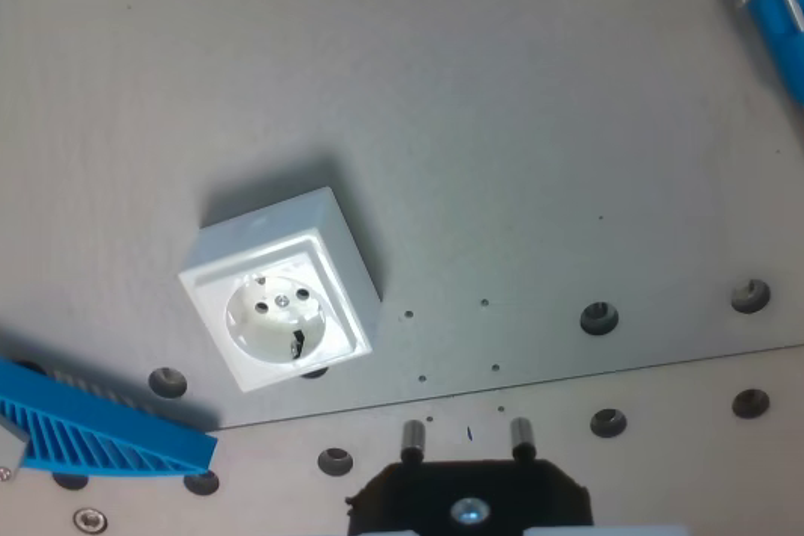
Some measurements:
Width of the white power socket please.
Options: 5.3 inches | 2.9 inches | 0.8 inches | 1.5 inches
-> 2.9 inches
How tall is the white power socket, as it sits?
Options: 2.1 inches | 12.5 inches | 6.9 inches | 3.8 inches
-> 2.1 inches
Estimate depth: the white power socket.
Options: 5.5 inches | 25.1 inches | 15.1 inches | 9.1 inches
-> 15.1 inches
